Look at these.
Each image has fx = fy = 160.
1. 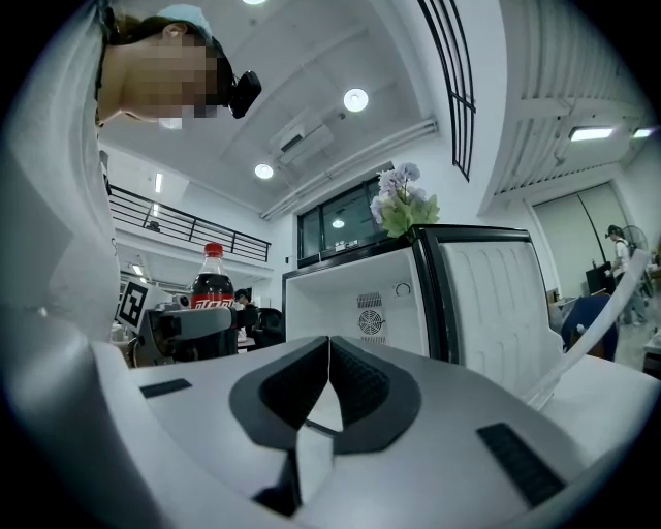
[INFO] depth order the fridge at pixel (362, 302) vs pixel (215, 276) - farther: fridge at pixel (362, 302)
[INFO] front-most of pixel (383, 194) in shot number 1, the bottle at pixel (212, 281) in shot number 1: bottle at pixel (212, 281) in shot number 1
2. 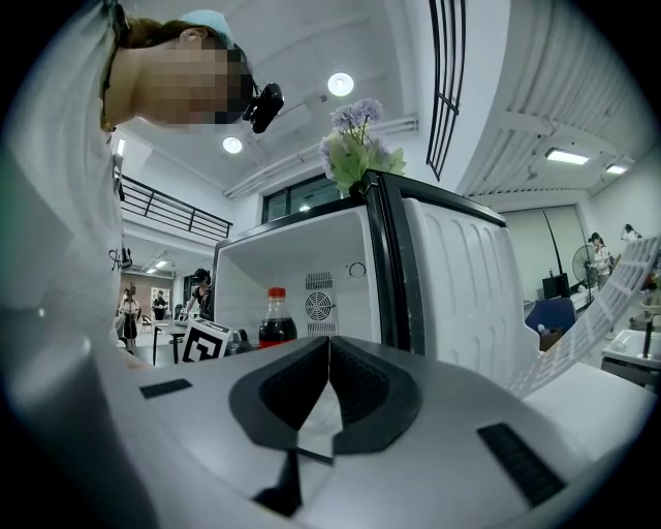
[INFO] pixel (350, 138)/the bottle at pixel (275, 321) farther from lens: bottle at pixel (275, 321)
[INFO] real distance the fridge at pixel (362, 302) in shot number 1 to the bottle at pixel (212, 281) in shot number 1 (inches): 18.5
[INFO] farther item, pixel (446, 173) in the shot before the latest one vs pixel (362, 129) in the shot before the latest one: pixel (362, 129) in the shot before the latest one
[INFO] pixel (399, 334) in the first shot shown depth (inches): 17.6
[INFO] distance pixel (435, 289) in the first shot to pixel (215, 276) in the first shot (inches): 12.9
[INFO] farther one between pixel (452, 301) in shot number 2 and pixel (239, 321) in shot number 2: pixel (239, 321) in shot number 2
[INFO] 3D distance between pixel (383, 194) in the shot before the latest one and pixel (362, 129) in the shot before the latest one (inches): 179.6
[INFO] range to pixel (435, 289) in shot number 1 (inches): 8.4
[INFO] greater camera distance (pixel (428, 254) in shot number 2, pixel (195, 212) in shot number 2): pixel (195, 212) in shot number 2
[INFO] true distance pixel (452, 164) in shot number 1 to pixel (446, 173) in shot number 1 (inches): 10.1
